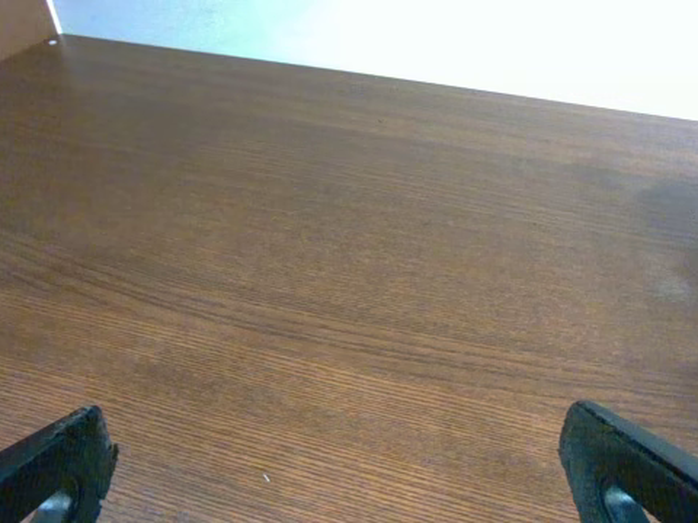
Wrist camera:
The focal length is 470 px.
The z-distance from the camera to the spot at column 423, row 304 is 31.2 centimetres.
In camera coordinates, the spot at column 39, row 169 has a depth of 40.5 centimetres.
The spot at column 575, row 76 sits 54.1 centimetres from the camera.
The spot at column 115, row 276 sits 31.6 centimetres from the camera.
The spot at column 16, row 337 appears at a camera distance of 27.6 centimetres.
